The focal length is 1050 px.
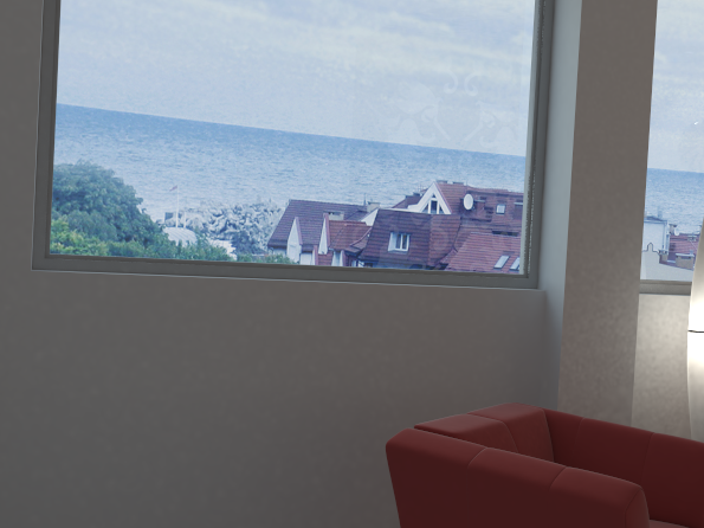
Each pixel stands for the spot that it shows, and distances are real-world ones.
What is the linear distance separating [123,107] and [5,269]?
87 cm

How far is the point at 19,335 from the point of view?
4517 mm

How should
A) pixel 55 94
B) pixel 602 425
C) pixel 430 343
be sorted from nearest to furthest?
1. pixel 602 425
2. pixel 55 94
3. pixel 430 343

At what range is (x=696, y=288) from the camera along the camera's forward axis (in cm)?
494

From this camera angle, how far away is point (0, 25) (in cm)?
444

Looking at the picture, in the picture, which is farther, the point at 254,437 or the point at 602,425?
the point at 254,437

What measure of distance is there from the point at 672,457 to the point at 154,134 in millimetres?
2617

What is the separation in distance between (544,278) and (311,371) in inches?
49.1

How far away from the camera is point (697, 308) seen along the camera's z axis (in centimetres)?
494

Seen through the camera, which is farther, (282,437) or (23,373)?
(282,437)

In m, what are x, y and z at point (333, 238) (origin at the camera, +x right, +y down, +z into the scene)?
(-0.09, -0.12, 4.97)

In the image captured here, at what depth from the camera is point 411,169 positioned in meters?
5.06

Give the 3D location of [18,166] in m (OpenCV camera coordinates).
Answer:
(-1.41, -0.41, 4.48)

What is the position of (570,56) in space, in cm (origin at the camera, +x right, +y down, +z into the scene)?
(105, -99, 497)

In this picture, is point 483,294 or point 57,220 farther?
point 483,294

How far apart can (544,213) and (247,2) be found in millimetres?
1753

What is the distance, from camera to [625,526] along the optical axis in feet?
10.7

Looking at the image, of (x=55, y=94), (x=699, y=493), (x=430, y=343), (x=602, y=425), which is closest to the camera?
(x=699, y=493)

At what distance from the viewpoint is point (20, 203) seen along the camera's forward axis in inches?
177

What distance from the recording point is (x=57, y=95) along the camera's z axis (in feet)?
15.2

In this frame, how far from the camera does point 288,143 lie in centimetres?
490

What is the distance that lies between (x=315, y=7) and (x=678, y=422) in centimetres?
277

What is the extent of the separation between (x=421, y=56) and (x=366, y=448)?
1.89 m
